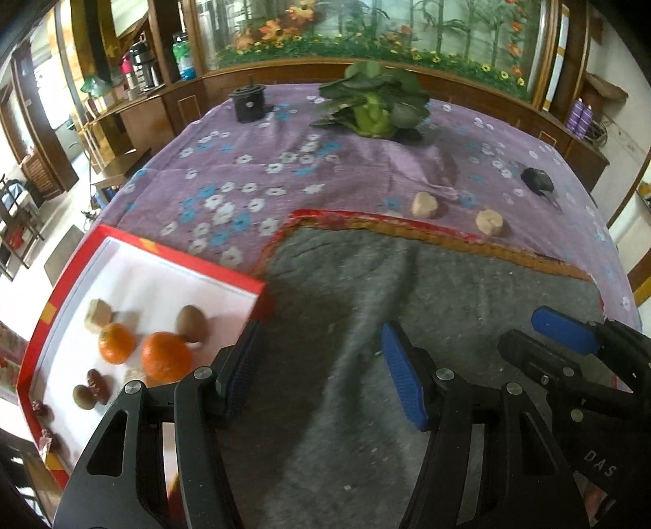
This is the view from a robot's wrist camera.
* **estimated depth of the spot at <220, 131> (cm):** 37
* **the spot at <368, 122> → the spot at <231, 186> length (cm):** 20
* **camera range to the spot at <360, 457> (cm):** 12
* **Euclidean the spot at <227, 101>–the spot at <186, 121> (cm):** 95
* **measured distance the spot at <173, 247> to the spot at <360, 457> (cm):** 25
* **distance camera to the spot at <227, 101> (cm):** 45
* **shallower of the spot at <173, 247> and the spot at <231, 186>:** spot at <173, 247>
